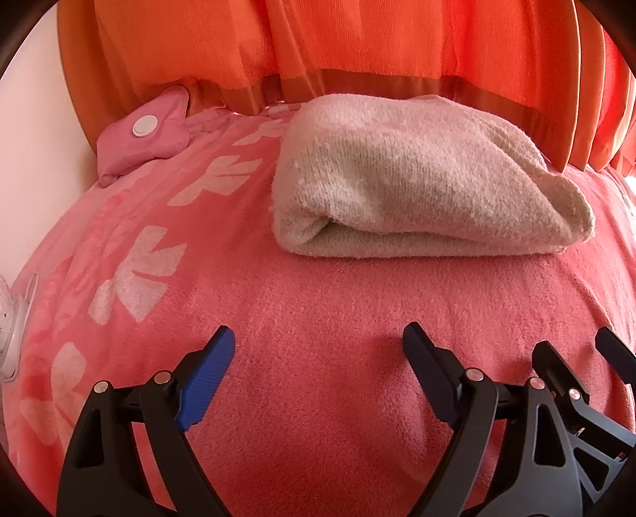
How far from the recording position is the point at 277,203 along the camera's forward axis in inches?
5.20

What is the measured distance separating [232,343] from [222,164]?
0.241 m

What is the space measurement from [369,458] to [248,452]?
0.052 meters

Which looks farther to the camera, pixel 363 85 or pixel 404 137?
pixel 363 85

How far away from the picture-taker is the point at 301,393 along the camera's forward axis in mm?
100

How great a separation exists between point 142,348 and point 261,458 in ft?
0.323

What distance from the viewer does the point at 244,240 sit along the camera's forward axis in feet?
0.567

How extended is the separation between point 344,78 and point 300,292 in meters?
0.399

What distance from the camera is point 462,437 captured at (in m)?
0.043

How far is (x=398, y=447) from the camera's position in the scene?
0.078 metres

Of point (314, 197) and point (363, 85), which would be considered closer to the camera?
point (314, 197)

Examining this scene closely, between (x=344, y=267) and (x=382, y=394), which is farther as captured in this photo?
(x=344, y=267)

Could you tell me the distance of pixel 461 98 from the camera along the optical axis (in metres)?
0.327

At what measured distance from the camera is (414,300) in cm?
13.0

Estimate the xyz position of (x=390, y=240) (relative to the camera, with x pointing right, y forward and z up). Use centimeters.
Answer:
(4.4, 14.0, 1.2)

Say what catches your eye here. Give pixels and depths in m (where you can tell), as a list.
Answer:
- small padded pouch (143,133): 0.318 m
- orange curtain (358,40)
- blanket (318,310): 0.129 m
- folded beige garment (417,187): 0.114 m

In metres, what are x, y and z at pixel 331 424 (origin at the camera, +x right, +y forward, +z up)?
(0.007, 0.088, -0.070)

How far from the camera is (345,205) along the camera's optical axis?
0.120 metres
